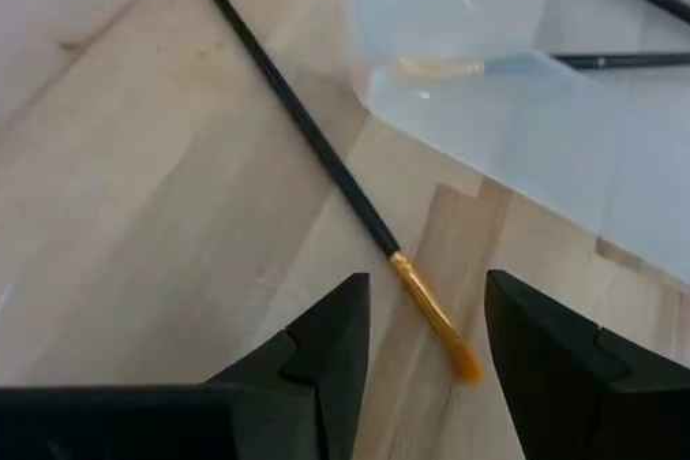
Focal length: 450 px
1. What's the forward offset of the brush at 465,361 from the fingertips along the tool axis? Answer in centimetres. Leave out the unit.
1.2
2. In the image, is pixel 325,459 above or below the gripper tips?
below
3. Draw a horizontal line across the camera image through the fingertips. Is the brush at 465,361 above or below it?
below
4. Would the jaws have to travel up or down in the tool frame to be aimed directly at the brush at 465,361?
down
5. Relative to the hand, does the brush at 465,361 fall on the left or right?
right
